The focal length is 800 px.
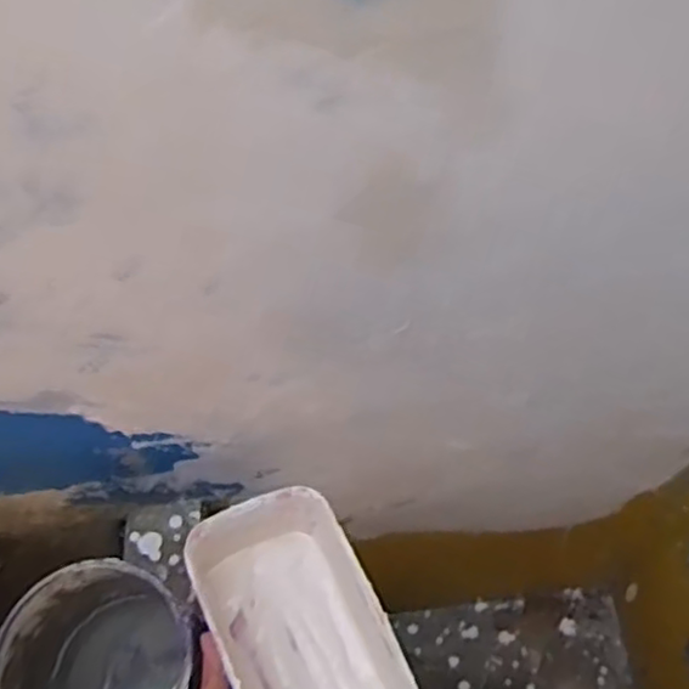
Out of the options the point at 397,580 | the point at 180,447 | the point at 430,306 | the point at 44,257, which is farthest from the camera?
the point at 397,580

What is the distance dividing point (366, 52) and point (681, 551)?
39.40 inches

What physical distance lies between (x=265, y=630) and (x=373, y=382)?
9.83 inches

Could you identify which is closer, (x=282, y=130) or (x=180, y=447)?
(x=282, y=130)

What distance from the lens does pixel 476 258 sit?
595 mm

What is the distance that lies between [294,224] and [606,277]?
299 millimetres

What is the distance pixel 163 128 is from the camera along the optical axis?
45.4cm

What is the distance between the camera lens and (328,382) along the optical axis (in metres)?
0.751

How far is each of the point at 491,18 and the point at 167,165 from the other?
0.652 ft

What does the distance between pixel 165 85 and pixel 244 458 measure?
1.738ft

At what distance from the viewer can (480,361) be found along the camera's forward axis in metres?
0.724

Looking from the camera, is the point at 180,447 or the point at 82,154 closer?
the point at 82,154

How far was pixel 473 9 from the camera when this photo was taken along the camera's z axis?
0.412 m

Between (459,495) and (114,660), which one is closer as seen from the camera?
(114,660)

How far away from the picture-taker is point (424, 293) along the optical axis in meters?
0.610

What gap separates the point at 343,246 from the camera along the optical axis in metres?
0.556

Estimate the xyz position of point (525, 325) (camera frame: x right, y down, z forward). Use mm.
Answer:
(161, -17, 704)

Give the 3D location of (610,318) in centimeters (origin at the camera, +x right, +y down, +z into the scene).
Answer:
(24.8, -2.4, 73.3)

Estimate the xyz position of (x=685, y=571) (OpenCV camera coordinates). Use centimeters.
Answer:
(50.2, 33.4, 113.9)

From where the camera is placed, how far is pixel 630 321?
741 mm

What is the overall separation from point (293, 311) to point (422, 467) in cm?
39.6

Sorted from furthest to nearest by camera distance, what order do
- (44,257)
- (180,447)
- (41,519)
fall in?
1. (41,519)
2. (180,447)
3. (44,257)

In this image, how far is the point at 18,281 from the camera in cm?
58.0
